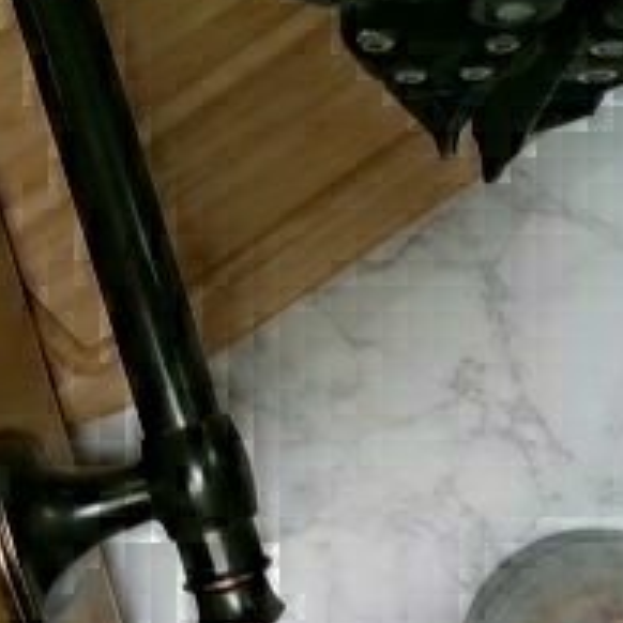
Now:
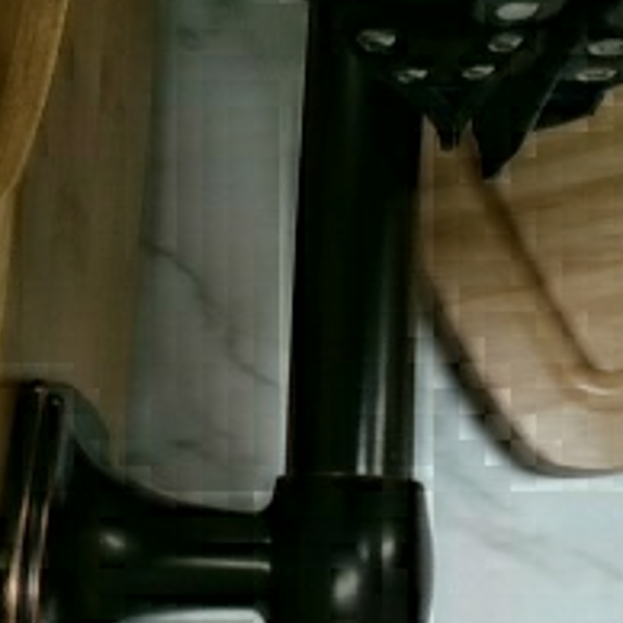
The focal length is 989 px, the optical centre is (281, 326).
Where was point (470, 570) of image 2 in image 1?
hidden
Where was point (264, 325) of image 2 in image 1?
out of view
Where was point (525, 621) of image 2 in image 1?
hidden
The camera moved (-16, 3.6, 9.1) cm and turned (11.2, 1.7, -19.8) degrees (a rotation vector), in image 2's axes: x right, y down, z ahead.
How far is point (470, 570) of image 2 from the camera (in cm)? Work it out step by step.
Match in image 1: hidden, so can't triangulate
Depth ~ 24.3 cm
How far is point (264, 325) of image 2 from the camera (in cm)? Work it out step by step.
Match in image 1: out of view, so can't triangulate
Depth ~ 25.8 cm
